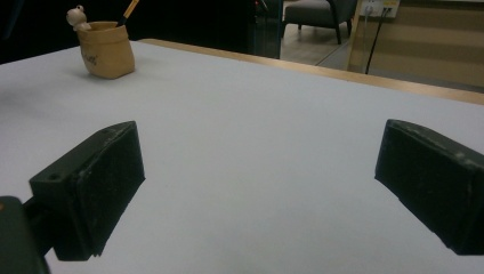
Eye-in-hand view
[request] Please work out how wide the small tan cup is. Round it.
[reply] I'd estimate 3 inches.
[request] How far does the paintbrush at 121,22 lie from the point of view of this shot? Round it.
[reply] 16 inches.
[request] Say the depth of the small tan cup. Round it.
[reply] Close to 15 inches.
